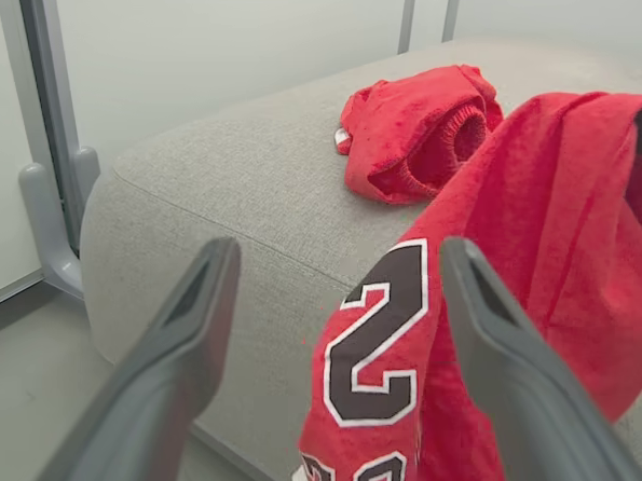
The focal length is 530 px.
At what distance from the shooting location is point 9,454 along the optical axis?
64.2 centimetres

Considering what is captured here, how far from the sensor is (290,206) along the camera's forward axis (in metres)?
0.44

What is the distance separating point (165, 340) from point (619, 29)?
1.41m

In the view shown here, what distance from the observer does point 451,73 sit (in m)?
0.41

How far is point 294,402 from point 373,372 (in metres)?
0.22

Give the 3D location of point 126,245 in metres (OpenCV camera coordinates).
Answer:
(-0.178, 0.004, 0.498)

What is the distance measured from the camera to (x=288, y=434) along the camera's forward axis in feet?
1.45

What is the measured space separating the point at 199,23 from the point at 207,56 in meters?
0.06

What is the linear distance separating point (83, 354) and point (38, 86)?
37.9 cm

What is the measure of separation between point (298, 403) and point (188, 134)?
31.1 centimetres

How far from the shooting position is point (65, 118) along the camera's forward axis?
757mm

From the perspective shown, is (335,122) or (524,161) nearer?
(524,161)

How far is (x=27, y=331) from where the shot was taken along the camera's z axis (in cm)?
81.7

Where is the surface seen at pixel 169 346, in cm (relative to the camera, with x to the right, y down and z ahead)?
(-2.2, 1.5, 7.8)

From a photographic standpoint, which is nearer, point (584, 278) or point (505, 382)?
point (505, 382)

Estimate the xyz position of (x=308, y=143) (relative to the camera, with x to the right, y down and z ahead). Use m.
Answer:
(-0.012, -0.096, 0.518)

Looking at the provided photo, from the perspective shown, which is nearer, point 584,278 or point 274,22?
point 584,278

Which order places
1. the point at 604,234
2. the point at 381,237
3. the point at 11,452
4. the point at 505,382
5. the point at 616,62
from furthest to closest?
the point at 616,62
the point at 11,452
the point at 381,237
the point at 604,234
the point at 505,382

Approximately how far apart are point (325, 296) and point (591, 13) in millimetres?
1188

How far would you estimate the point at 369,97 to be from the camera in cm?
46.9

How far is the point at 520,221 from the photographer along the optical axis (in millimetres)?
218

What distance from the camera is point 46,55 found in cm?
70.1

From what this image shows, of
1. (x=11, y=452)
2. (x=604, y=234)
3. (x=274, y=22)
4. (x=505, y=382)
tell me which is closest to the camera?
(x=505, y=382)
